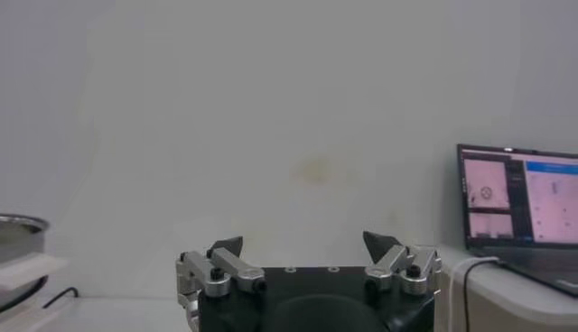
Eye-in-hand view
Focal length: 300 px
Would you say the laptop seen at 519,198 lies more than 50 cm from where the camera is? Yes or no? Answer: Yes.
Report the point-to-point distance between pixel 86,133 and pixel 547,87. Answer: Roughly 117 cm.
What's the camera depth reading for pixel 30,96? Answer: Roughly 67 cm.
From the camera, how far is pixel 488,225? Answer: Roughly 69 cm.
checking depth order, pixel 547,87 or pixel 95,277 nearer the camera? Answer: Pixel 95,277.
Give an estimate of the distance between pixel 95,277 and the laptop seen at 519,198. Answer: Roughly 102 cm.
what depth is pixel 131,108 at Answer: Roughly 69 cm.
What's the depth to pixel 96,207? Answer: Roughly 68 cm.
